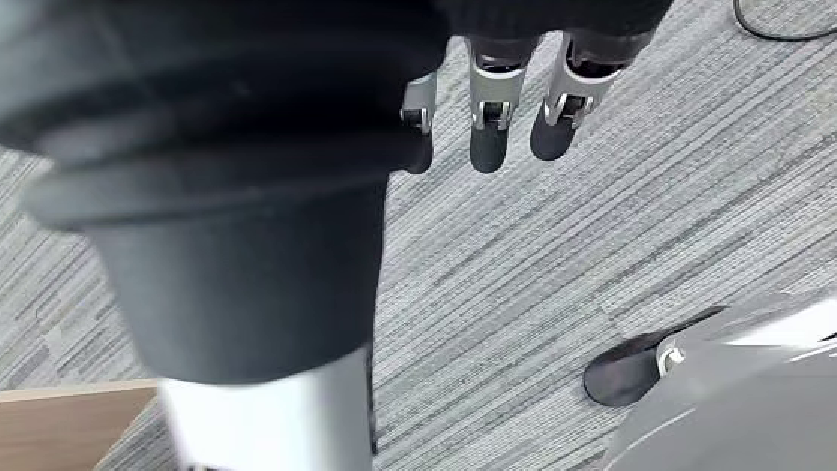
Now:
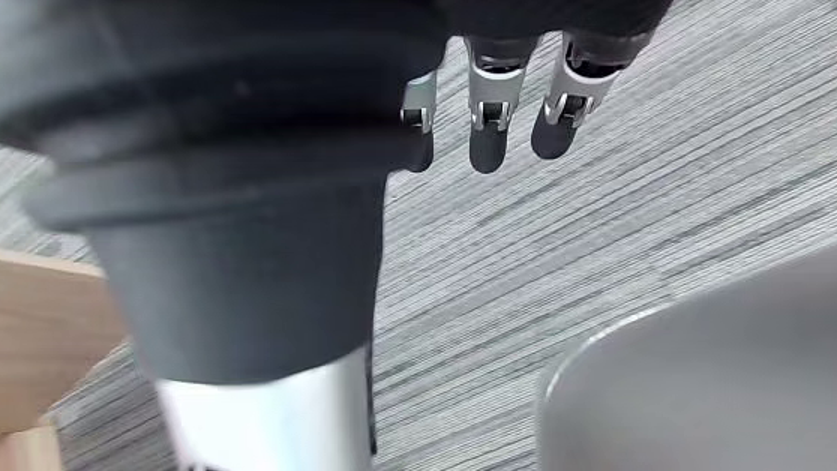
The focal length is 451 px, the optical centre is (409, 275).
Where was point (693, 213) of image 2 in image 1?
[629, 252]
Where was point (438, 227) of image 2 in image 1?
[396, 291]
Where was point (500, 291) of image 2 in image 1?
[462, 348]
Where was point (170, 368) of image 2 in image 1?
on the gripper
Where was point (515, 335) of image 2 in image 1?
[482, 389]
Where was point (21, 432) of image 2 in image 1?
out of view
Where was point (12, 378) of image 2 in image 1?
out of view
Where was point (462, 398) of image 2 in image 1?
[442, 457]
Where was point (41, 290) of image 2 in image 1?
[23, 418]
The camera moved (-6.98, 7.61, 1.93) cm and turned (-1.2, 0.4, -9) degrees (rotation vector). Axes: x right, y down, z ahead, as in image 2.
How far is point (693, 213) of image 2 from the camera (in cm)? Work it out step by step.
Match in image 1: (629, 252)
Lens distortion: small
Corrected for the turn = (629, 252) rotated by (1.2, -0.4, 9) degrees = (627, 277)
Shift in x = 627 - 693 = -66 px
Pixels from centre = 627 - 409 = 218 px
Depth = (focal length * move right - pixels from centre * move ahead) / shift = (451 * (-6.98) - 218 * 1.93) / (-66) = (-3147.98 - 420.74) / (-66) = -3568.72 / (-66) = 54.1 cm
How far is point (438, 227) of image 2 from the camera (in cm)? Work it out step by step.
Match in image 1: (396, 291)
Lens distortion: small
Corrected for the turn = (396, 291) rotated by (1.2, -0.4, 9) degrees = (391, 279)
Shift in y = 279 - 227 = 52 px
Pixels from centre = 279 - 275 = 4 px
Depth = (focal length * move down - pixels from centre * move ahead) / shift = (451 * 7.61 - 4 * 1.93) / 52 = (3432.11 - 7.72) / 52 = 3424.39 / 52 = 65.9 cm
